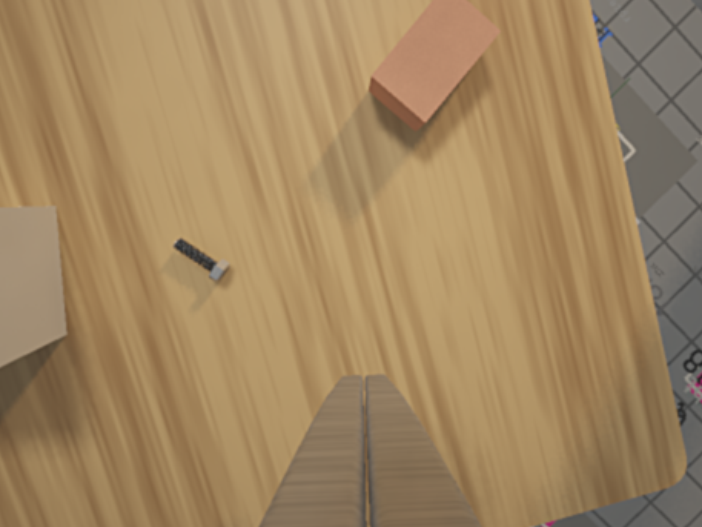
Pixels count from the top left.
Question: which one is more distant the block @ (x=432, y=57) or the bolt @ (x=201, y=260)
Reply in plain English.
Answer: My answer is the bolt.

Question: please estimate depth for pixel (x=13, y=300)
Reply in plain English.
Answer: I'd estimate 0.166 metres.

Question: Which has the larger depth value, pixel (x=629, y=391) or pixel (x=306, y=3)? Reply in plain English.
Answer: Pixel (x=629, y=391) is farther.

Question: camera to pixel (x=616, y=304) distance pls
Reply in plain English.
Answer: I'd say 0.198 metres.

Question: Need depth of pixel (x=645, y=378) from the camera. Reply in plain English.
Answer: Close to 0.204 metres.

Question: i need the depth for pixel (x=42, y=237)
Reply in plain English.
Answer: Somewhere near 0.181 metres.

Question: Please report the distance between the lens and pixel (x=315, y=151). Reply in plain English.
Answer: Approximately 0.185 metres.

